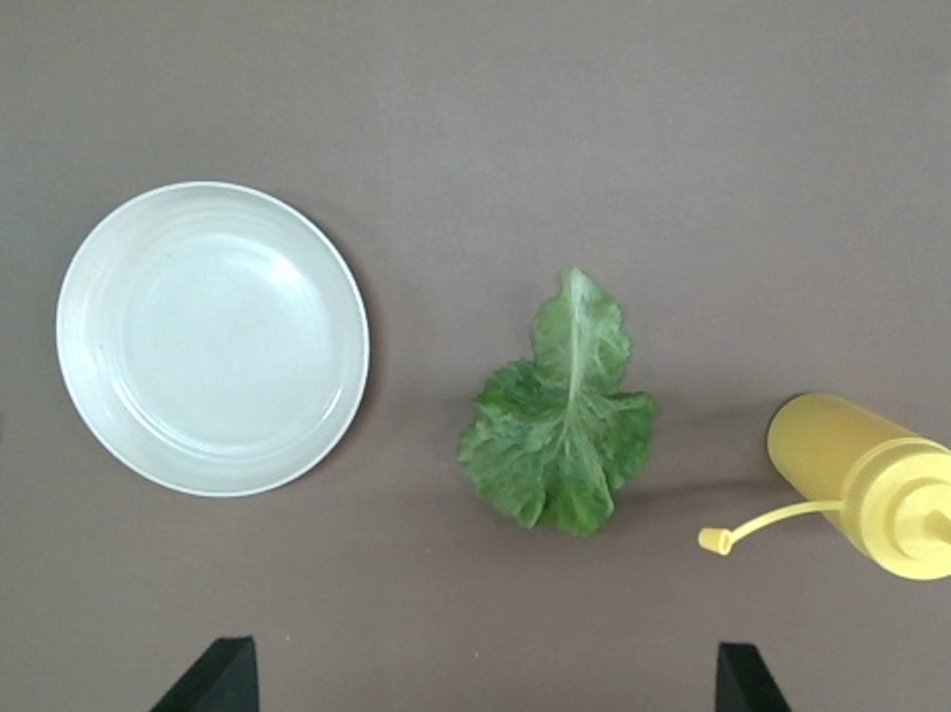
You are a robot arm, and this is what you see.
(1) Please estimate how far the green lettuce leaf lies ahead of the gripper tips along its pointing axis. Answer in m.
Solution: 0.335m.
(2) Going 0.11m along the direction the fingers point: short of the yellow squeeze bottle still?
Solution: Yes.
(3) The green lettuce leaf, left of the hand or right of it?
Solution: Right.
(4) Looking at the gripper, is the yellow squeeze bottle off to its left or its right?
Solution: Right.
